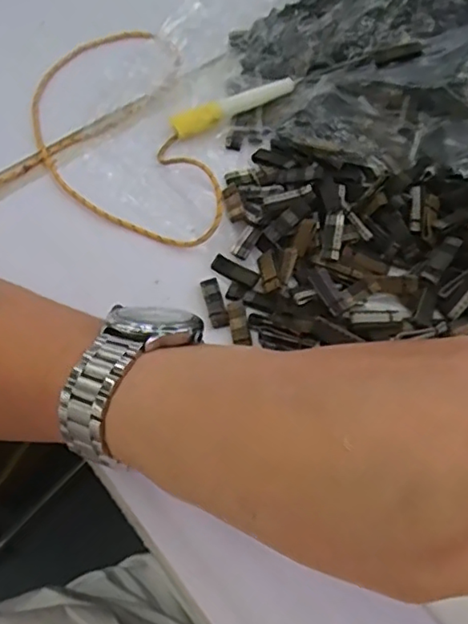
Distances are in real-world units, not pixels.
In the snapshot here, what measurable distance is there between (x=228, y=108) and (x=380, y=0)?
11.8 cm

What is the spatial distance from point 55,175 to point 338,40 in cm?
20.2

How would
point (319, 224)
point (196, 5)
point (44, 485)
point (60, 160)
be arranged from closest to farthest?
point (319, 224) → point (60, 160) → point (196, 5) → point (44, 485)

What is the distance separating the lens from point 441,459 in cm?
15.3

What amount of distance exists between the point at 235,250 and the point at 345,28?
0.175m

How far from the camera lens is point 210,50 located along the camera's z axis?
408mm

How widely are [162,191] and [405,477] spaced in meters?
0.256

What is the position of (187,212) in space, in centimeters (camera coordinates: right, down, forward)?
(-2.8, -6.0, 35.4)

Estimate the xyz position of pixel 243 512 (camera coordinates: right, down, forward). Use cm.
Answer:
(0.3, 6.0, 17.5)

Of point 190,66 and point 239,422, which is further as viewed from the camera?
point 190,66

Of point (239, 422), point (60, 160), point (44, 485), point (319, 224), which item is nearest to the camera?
point (239, 422)

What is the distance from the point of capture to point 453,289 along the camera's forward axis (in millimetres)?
308

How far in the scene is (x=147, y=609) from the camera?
0.448 metres

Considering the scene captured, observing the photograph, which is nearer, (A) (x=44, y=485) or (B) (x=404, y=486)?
(B) (x=404, y=486)

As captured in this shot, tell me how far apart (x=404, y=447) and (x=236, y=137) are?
0.265 m

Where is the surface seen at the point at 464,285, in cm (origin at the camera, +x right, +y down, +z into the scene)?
(12.1, -1.4, 30.4)

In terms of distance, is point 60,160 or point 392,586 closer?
point 392,586

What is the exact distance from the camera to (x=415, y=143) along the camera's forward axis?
361mm

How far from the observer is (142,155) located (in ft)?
1.225

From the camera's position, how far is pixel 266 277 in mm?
319

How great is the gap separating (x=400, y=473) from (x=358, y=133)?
0.261 meters

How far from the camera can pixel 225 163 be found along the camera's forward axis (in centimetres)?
37.6

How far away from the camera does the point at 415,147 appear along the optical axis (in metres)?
0.361
